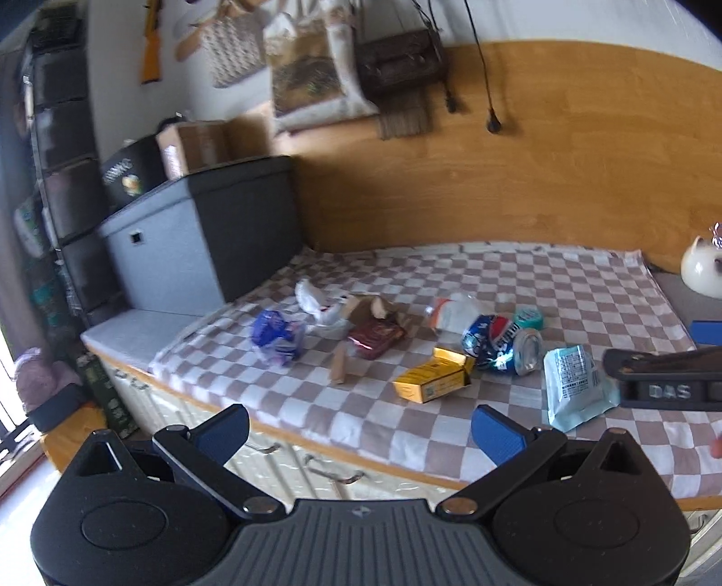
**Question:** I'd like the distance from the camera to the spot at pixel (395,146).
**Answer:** About 751 mm.

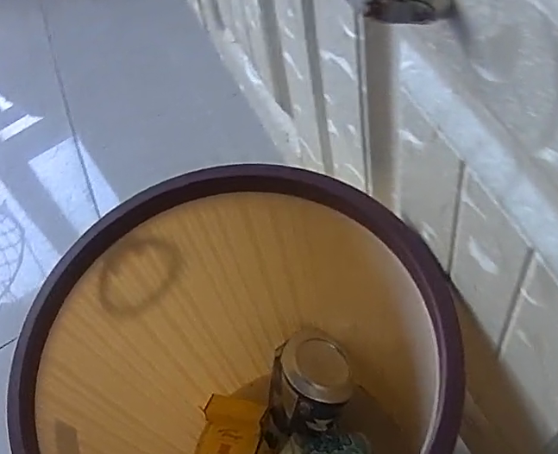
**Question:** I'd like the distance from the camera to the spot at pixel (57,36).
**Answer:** About 955 mm.

